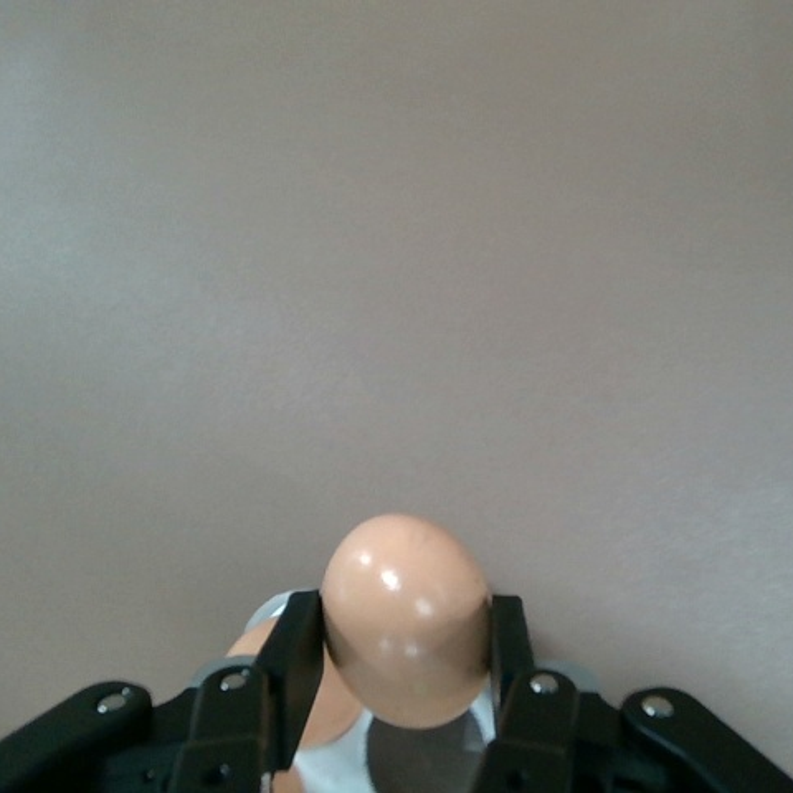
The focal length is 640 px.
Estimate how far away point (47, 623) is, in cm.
29.3
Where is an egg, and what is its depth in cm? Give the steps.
Position in the image: (405, 593)
Edge pixels: (404, 516), (404, 727)
Apparent size = 727 - 516 = 211 px
True size: about 5.1 cm
Distance = focal length * true size / apparent size = 640 * 5.1 / 211 = 15.5 cm
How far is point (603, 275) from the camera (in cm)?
26.2
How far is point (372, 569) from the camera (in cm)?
15.2
